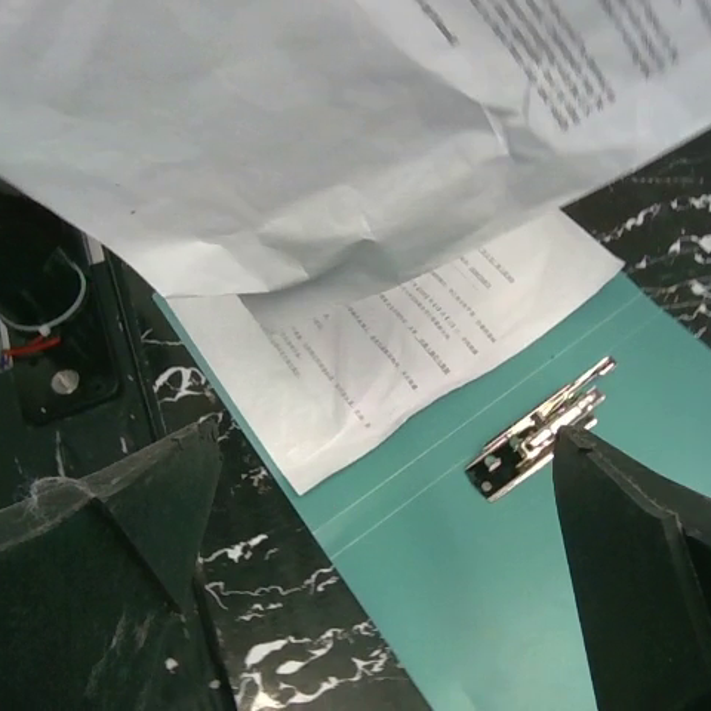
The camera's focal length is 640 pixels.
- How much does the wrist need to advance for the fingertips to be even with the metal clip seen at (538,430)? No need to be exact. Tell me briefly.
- The metal clip seen at (538,430) is 17 cm ahead.
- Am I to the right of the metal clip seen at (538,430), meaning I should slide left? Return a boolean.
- False
